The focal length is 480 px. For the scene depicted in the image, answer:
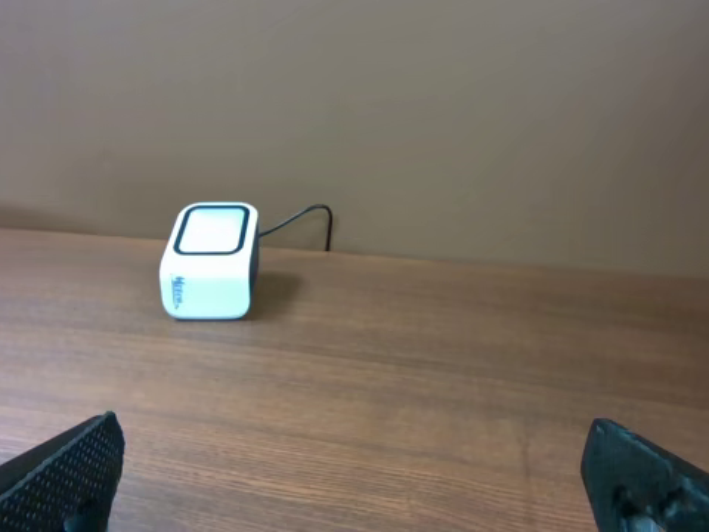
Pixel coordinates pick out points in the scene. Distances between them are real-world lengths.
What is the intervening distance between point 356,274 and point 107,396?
0.30 m

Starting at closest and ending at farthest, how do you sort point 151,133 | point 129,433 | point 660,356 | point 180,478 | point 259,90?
point 180,478 < point 129,433 < point 660,356 < point 259,90 < point 151,133

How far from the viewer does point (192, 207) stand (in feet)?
1.77

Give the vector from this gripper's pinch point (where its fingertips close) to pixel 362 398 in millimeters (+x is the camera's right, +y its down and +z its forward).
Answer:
(7, 72, 293)

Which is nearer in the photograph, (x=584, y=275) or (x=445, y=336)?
(x=445, y=336)

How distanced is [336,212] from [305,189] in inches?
1.94

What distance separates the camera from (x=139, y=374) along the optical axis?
411 millimetres

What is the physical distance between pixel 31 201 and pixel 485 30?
663mm

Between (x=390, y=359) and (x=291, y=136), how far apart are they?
12.30 inches

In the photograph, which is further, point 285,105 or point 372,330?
point 285,105

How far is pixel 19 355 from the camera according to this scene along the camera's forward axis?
0.43 metres

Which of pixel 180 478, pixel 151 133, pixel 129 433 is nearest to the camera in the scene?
pixel 180 478

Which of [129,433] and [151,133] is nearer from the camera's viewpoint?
[129,433]

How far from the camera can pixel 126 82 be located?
596 millimetres

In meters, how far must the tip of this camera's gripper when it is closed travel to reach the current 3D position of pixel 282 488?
0.24

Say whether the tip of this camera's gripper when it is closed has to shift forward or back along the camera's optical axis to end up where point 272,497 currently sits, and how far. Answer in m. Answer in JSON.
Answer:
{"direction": "forward", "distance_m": 0.207}

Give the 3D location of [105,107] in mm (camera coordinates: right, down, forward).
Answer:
(-323, -206, 616)

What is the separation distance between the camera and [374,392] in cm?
39.4

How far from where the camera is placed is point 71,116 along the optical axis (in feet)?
2.06

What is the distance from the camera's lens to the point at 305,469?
32.3 centimetres

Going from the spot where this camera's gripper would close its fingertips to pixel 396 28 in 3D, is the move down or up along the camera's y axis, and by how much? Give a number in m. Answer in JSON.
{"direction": "up", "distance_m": 0.294}

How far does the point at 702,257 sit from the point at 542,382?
1.085 feet

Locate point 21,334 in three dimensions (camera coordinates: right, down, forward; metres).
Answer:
(-0.325, 0.067, 0.463)

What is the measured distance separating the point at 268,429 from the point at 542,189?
16.55 inches

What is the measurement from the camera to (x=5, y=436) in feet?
1.13

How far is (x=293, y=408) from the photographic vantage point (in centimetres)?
37.6

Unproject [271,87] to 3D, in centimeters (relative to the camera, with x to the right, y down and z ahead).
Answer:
(-10.0, -21.3, 57.1)
